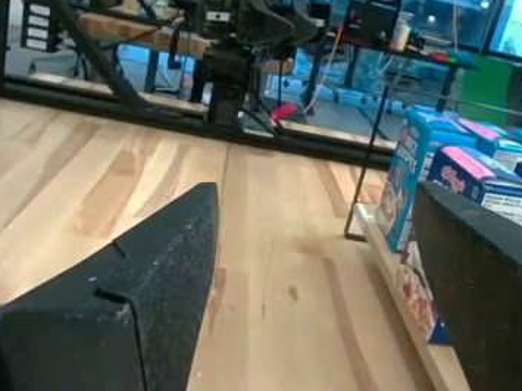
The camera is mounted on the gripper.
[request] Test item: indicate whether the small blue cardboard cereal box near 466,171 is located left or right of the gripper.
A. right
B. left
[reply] A
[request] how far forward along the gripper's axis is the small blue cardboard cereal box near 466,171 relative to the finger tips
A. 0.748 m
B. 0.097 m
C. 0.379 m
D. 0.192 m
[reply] D
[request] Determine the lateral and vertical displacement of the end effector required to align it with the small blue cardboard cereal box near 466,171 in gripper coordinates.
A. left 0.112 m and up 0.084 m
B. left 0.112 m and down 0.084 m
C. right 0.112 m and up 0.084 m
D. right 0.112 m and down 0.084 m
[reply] D
